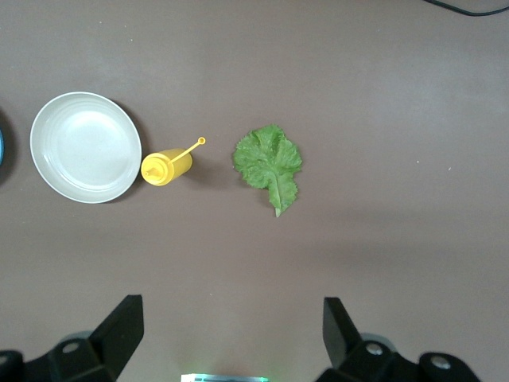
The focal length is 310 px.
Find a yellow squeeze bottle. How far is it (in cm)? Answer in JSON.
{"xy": [163, 166], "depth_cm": 42.9}
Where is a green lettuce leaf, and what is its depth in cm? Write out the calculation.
Location: (267, 159)
Opposite edges: (246, 136), (297, 193)
Size in pixels = √((297 − 246)² + (193 − 136)²) = 76 px
Actual size ≈ 14.2 cm
Depth = focal length × actual size ÷ size in pixels = 310 × 14.2 ÷ 76 = 57.9 cm
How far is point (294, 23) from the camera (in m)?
0.53
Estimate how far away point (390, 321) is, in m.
0.65
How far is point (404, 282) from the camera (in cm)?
63.4
